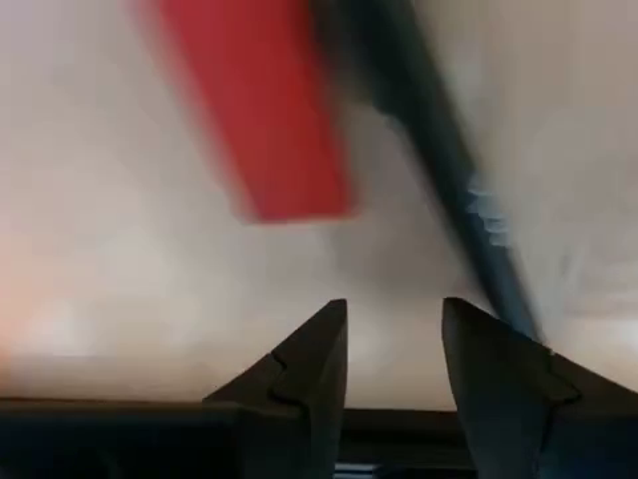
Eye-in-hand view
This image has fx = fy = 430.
How much distance lies between the dark pen at [449, 186] and the spot at [269, 248], point to point in cm? No need to be exact. Spell it out. Answer: five centimetres
Between the spot at [360, 141] and the spot at [269, 248], which is at greater depth? Answer: the spot at [269, 248]
the depth at the spot at [283, 59] in cm? No need to be exact. Spell it out. Answer: six centimetres
Compute the depth of the red eraser at [258, 113] in camera coordinates. Measure in cm. No need to be exact. Spell it out. Answer: seven centimetres
what depth is the dark pen at [449, 186] at
Measure in cm. No need to be exact. Spell it out. Answer: eight centimetres
